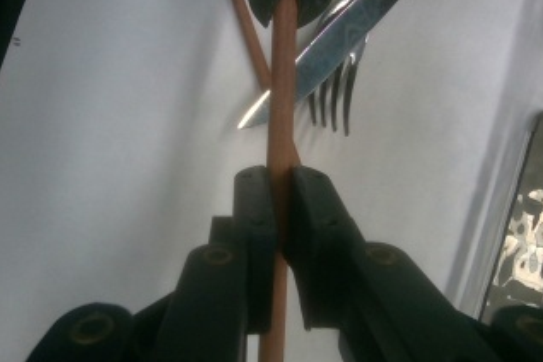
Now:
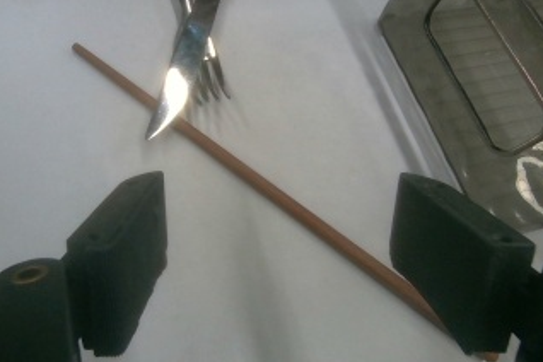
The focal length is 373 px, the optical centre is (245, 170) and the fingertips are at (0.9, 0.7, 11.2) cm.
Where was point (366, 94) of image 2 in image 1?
[467, 187]
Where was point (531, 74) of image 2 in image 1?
out of view
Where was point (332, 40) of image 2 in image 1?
[481, 107]
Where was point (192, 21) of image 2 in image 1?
[365, 0]
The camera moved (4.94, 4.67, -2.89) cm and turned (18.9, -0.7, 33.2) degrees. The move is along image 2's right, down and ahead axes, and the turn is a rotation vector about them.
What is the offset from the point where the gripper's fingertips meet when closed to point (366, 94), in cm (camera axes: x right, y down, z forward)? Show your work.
Match in image 1: (467, 187)
Lens distortion: small
With the camera's turn undone = (467, 187) rotated by (-18.9, 0.7, -33.2) degrees = (483, 177)
Shift in x = 483 - 366 = 117 px
Pixels from centre = 483 - 245 = 238 px
Depth = (focal length * move right - pixels from centre * move ahead) / shift = (373 * 4.94 - 238 * (-2.89)) / 117 = (1842.62 - (-687.82)) / 117 = 2530.44 / 117 = 21.6 cm
Right of the camera = (x - centre x) * depth / focal length = (366 - 245) * 21.6 / 373 = 7.0 cm
Down from the camera = (y - centre y) * depth / focal length = (94 - 170) * 21.6 / 373 = -4.4 cm
Offset = (right, down, depth) - fingertips = (7.0, -4.4, 21.6) - (0.9, 0.7, 11.2) = (6.1, -5.1, 10.4) cm
If I closed now, would that point be between the fingertips? no
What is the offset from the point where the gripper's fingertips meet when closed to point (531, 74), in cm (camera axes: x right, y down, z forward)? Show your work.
Match in image 1: out of view, so can't triangulate
Depth by eye ~ 14.7 cm
Right of the camera ~ 11.4 cm
Down from the camera ~ -3.9 cm
Offset = (right, down, depth) - fingertips = (11.4, -3.9, 14.7) - (0.9, 0.7, 11.2) = (10.5, -4.6, 3.5) cm
If I closed now, would that point be between the fingertips? no
